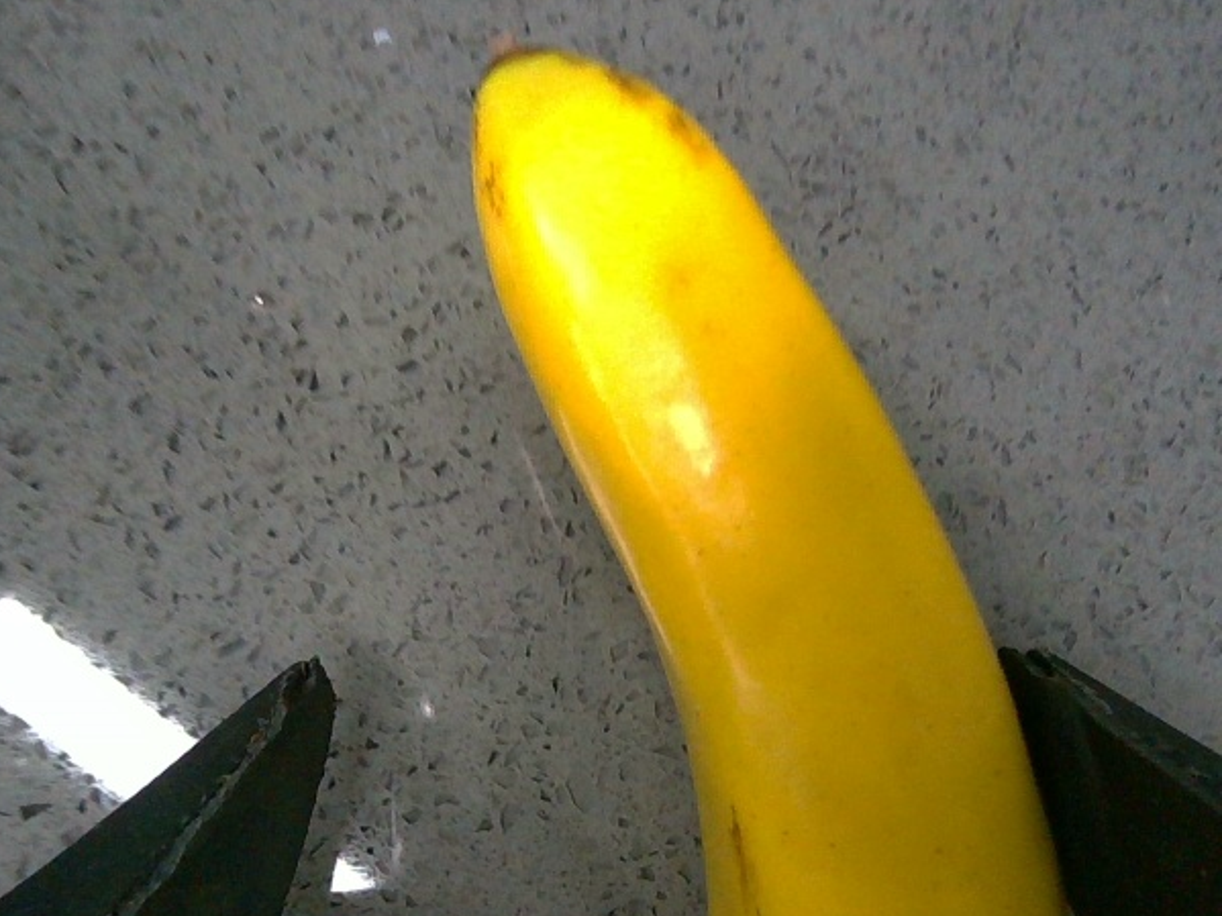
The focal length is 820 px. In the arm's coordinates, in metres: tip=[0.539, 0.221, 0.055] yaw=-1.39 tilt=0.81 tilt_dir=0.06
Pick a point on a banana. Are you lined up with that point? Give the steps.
Banana: at (733, 525)
Spot straight below the gripper: (606, 683)
Gap right in the image ≈ 0.008 m
Gap up in the image ≈ 0.015 m
Image right, in the arm's axes = (cos(yaw), sin(yaw)) = (cos(-1.39), sin(-1.39)) = (0.180, -0.984)
Image up, in the arm's axes = (-sin(yaw), cos(yaw)) = (0.984, 0.180)
Move = gap right × image right + gap up × image up = 0.008 × (0.180, -0.984) + 0.015 × (0.984, 0.180) = (0.016, -0.005) m
Target = tip + move = (0.539, 0.221) + (0.016, -0.005) = (0.555, 0.216) m
Distance to move = √(0.016² + (-0.005)²) = 0.017 m
Lined up (within 0.02 m)? 0.017 < 0.02, so yes
